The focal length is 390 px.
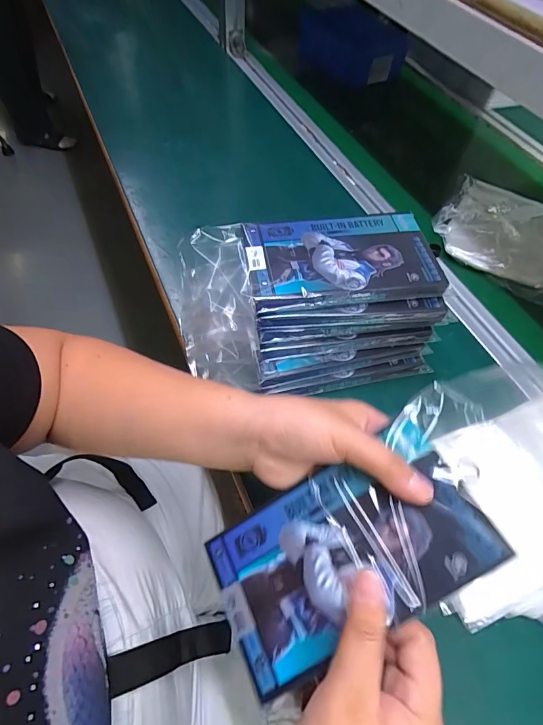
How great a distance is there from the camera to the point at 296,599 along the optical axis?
0.23 m

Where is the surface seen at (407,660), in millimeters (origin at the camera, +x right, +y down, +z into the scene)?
(72, 158, 207)

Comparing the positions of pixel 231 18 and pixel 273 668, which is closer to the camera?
pixel 273 668

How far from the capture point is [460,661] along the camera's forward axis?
27.0 centimetres

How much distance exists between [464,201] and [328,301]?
0.31 metres

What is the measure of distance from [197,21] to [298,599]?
116.7 centimetres

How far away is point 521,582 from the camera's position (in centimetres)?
29.1

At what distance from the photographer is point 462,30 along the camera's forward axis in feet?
1.15

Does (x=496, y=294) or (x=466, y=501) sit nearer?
(x=466, y=501)

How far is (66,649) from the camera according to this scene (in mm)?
183

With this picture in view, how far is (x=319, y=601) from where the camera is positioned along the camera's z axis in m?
0.23

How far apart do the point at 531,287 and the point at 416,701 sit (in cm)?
43.9

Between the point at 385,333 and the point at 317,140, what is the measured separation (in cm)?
42.9

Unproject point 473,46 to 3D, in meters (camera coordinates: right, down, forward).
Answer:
(0.182, -0.285, 0.351)

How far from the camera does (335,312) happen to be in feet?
1.07

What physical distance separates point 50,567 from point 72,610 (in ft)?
0.08

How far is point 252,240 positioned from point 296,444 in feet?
0.66

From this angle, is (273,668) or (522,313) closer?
(273,668)

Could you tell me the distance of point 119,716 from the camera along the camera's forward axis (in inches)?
10.18

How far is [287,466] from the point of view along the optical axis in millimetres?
252

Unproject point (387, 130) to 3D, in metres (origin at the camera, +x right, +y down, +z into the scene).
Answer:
(0.266, -0.532, 0.894)

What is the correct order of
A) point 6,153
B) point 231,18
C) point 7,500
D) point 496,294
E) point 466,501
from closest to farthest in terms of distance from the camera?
1. point 7,500
2. point 466,501
3. point 496,294
4. point 231,18
5. point 6,153

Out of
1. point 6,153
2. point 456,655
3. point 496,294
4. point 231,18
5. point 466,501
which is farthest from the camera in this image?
point 6,153
